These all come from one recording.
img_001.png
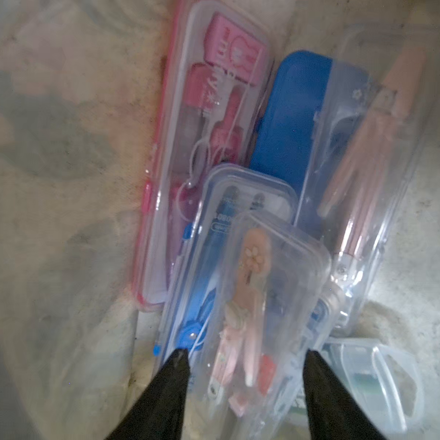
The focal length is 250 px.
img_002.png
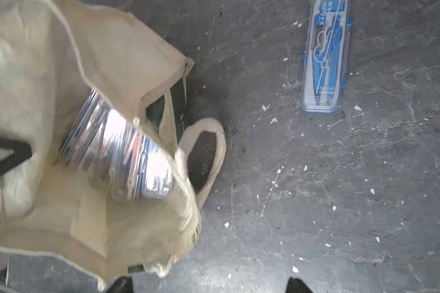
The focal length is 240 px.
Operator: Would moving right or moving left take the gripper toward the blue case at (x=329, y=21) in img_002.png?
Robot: Right.
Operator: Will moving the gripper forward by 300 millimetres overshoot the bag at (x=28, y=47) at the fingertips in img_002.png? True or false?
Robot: True.
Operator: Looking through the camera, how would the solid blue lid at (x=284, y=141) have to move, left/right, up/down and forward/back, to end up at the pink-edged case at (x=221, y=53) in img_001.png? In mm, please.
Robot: 34 millimetres left, 32 millimetres up and 24 millimetres back.
